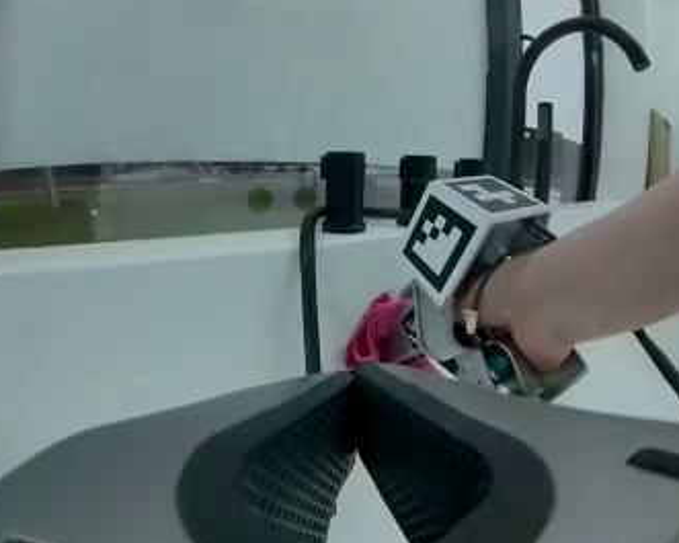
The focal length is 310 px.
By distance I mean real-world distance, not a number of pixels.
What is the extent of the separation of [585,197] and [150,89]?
1973 mm

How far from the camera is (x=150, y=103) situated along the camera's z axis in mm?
571

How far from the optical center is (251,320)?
0.259 meters

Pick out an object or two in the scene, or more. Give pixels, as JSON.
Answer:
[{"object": "tall window", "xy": [206, 7]}]

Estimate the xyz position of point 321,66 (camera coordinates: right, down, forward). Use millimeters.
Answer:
(-51, -530, 694)

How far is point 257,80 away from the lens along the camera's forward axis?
64.8 centimetres

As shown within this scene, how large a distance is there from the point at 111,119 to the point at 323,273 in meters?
0.651

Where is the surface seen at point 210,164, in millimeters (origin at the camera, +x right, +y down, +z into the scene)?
(-312, -248, 681)

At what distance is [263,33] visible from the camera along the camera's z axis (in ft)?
1.993

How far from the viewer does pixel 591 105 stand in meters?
1.221

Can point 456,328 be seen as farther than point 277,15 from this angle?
No

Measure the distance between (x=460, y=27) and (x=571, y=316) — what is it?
3.673 feet

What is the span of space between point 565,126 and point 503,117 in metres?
0.566

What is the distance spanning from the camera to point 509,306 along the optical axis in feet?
0.572

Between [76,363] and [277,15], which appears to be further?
[277,15]

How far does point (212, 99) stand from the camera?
623 mm

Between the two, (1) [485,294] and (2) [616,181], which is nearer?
(1) [485,294]

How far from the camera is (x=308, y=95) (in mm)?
710
